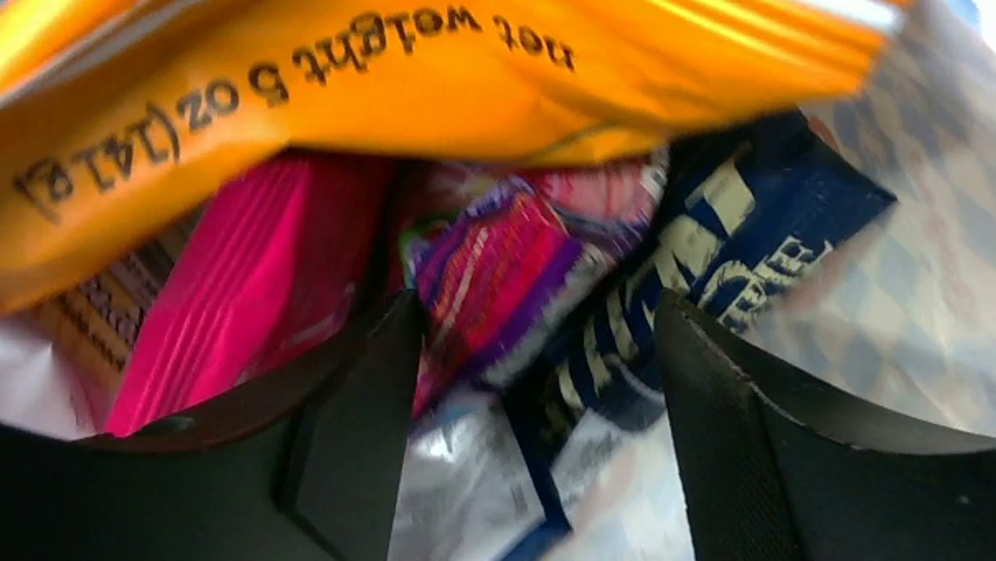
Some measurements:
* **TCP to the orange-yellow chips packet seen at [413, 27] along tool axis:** 11 millimeters.
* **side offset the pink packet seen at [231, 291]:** 53 millimeters to the left.
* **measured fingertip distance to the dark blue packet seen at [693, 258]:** 37 millimeters.
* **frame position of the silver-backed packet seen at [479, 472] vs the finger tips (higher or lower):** Lower.
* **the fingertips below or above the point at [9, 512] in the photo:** Above.
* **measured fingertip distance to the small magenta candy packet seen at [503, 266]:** 23 millimeters.
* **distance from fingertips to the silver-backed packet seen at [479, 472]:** 49 millimeters.
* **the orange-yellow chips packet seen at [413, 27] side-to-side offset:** 20 millimeters to the left.
